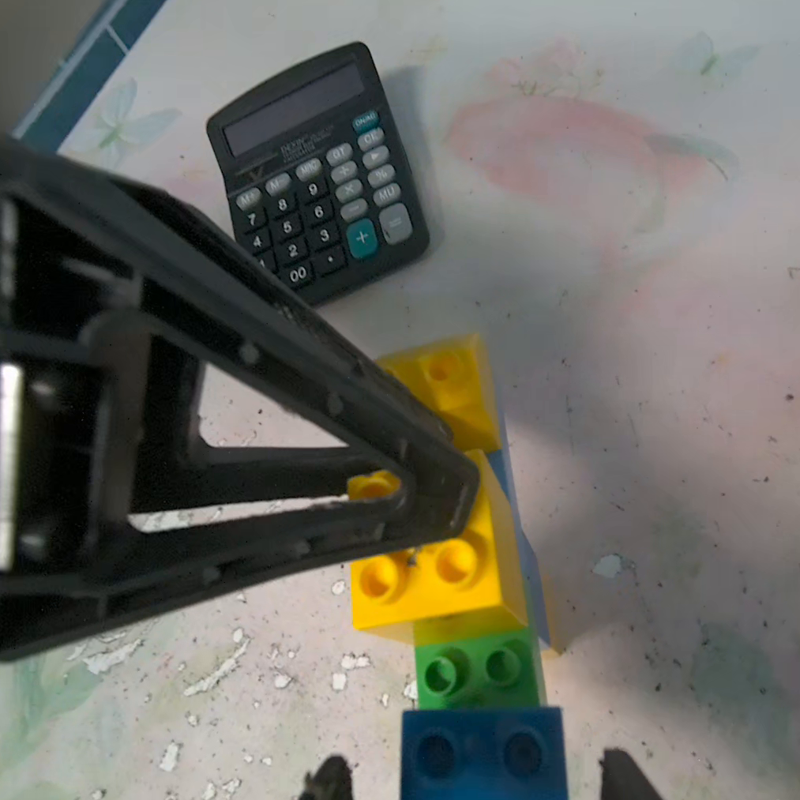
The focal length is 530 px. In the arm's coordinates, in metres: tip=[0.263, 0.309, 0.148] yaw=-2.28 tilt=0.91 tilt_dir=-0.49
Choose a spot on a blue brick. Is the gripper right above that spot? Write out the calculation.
Blue brick: at (482, 761)
Where the gripper would land: (471, 774)
Error right in the image ≈ 0.002 m
Error up in the image ≈ 0.002 m
Image right, in the arm's axes = (cos(yaw), sin(yaw)) = (cos(-2.28), sin(-2.28)) = (-0.651, -0.759)
Image up, in the arm's axes = (-sin(yaw), cos(yaw)) = (0.759, -0.651)
Move = error right × image right + error up × image up = 0.002 × (-0.651, -0.759) + 0.002 × (0.759, -0.651) = (0.000, -0.003) m
Goal = tip + move = (0.263, 0.309) + (0.000, -0.003) = (0.263, 0.306) m
Distance to move = √(0.000² + (-0.003)²) = 0.003 m
Lined up (within 0.02 m)? 0.003 < 0.02, so yes
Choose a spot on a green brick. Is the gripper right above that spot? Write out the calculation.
Green brick: at (478, 673)
Where the gripper would land: (471, 774)
Error right in the image ≈ -0.004 m
Error up in the image ≈ 0.018 m
Image right, in the arm's axes = (cos(yaw), sin(yaw)) = (cos(-2.28), sin(-2.28)) = (-0.651, -0.759)
Image up, in the arm's axes = (-sin(yaw), cos(yaw)) = (0.759, -0.651)
Move = error right × image right + error up × image up = -0.004 × (-0.651, -0.759) + 0.018 × (0.759, -0.651) = (0.016, -0.009) m
Goal = tip + move = (0.263, 0.309) + (0.016, -0.009) = (0.279, 0.300) m
Distance to move = √(0.016² + (-0.009)²) = 0.018 m
Lined up (within 0.02 m)? 0.018 < 0.02, so yes
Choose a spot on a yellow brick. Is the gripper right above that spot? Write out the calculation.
Yellow brick: at (446, 369)
Where the gripper would land: (471, 774)
Error right in the image ≈ -0.006 m
Error up in the image ≈ 0.086 m
Image right, in the arm's axes = (cos(yaw), sin(yaw)) = (cos(-2.28), sin(-2.28)) = (-0.651, -0.759)
Image up, in the arm's axes = (-sin(yaw), cos(yaw)) = (0.759, -0.651)
Move = error right × image right + error up × image up = -0.006 × (-0.651, -0.759) + 0.086 × (0.759, -0.651) = (0.069, -0.051) m
Goal = tip + move = (0.263, 0.309) + (0.069, -0.051) = (0.332, 0.258) m
Distance to move = √(0.069² + (-0.051)²) = 0.086 m
Lined up (within 0.02 m)? 0.086 ≥ 0.02, so no
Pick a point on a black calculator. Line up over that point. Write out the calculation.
Black calculator: at (309, 152)
Where the gripper would land: (471, 774)
Error right in the image ≈ -0.135 m
Error up in the image ≈ 0.327 m
Image right, in the arm's axes = (cos(yaw), sin(yaw)) = (cos(-2.28), sin(-2.28)) = (-0.651, -0.759)
Image up, in the arm's axes = (-sin(yaw), cos(yaw)) = (0.759, -0.651)
Move = error right × image right + error up × image up = -0.135 × (-0.651, -0.759) + 0.327 × (0.759, -0.651) = (0.336, -0.110) m
Goal = tip + move = (0.263, 0.309) + (0.336, -0.110) = (0.599, 0.199) m
Distance to move = √(0.336² + (-0.110)²) = 0.354 m
Lined up already (within 0.02 m)? 0.354 ≥ 0.02, so no
